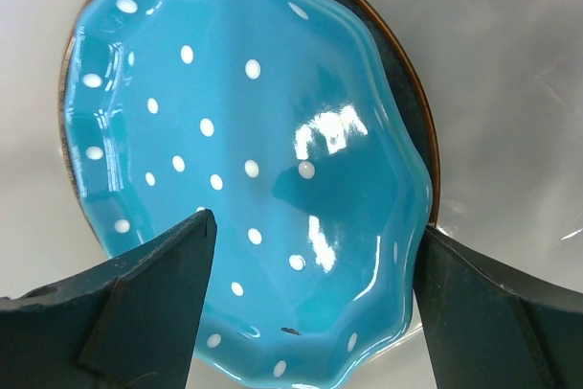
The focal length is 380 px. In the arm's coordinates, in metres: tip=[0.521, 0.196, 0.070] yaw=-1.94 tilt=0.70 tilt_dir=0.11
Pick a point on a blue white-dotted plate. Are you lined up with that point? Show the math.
Blue white-dotted plate: at (228, 92)
Where the gripper would land if lowered vertically: (312, 221)
Error right in the image ≈ -0.037 m
Error up in the image ≈ 0.052 m
Image right, in the arm's axes = (cos(yaw), sin(yaw)) = (cos(-1.94), sin(-1.94)) = (-0.361, -0.933)
Image up, in the arm's axes = (-sin(yaw), cos(yaw)) = (0.933, -0.361)
Move = error right * image right + error up * image up = -0.037 * (-0.361, -0.933) + 0.052 * (0.933, -0.361) = (0.062, 0.016) m
Target = tip + move = (0.521, 0.196) + (0.062, 0.016) = (0.583, 0.212) m
Length of the move = sqrt(0.062^2 + 0.016^2) = 0.064 m
Lined up (within 0.02 m)? 0.064 >= 0.02, so no
